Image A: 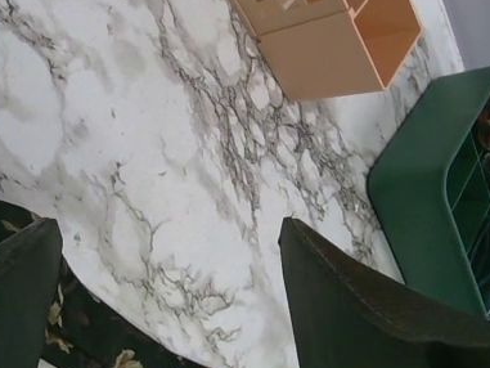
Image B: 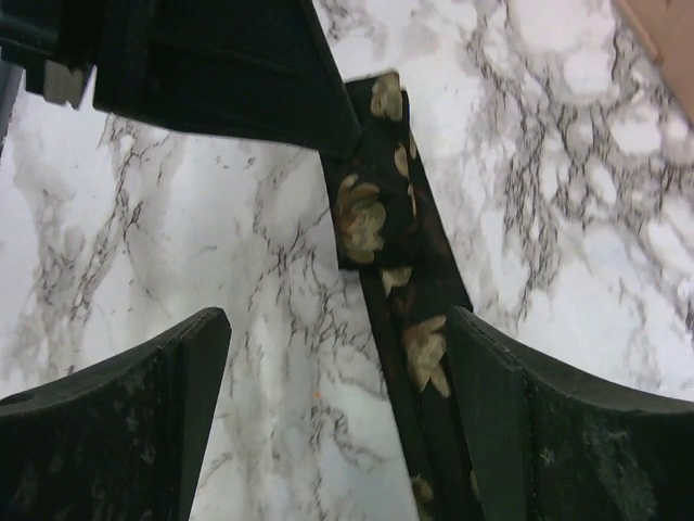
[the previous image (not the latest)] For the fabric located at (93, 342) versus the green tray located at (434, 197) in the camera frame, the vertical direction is down.
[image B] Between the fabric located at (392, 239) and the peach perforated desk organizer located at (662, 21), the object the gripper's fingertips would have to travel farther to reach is the peach perforated desk organizer.
